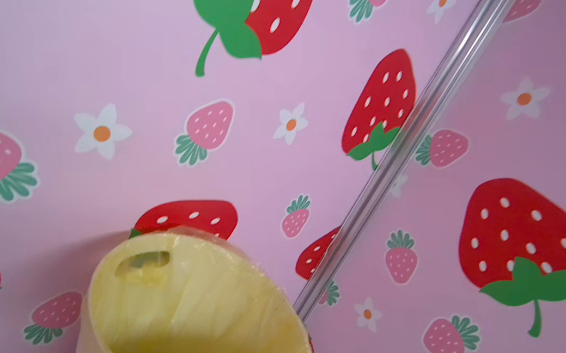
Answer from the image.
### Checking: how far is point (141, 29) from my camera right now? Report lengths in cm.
36.8

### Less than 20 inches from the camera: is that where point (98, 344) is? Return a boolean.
True

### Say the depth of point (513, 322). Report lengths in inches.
23.8

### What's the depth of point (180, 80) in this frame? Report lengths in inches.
16.5

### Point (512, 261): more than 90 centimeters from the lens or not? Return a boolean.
False

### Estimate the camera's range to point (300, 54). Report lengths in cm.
50.8

